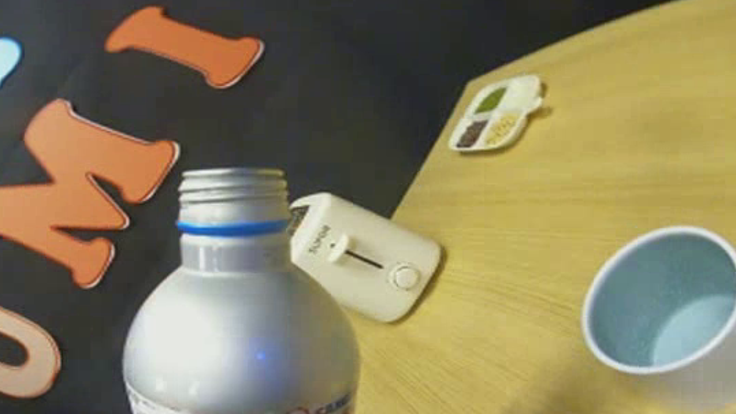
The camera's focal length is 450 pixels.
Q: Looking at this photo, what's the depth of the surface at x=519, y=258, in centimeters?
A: 35.8 cm, roughly.
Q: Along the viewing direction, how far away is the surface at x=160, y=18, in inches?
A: It's roughly 26.3 in from the lens.
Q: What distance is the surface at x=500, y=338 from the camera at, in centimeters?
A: Looks like 32.5 cm.
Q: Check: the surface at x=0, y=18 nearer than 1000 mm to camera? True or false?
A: True
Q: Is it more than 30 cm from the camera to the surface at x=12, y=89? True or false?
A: True
